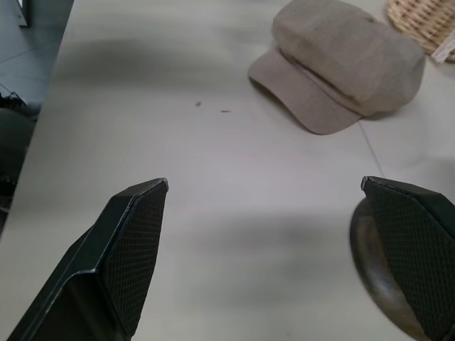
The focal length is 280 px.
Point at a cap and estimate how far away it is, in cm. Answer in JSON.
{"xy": [338, 67], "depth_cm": 32.0}
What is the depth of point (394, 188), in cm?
8.5
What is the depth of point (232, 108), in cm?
33.8
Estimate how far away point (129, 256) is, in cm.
6.8
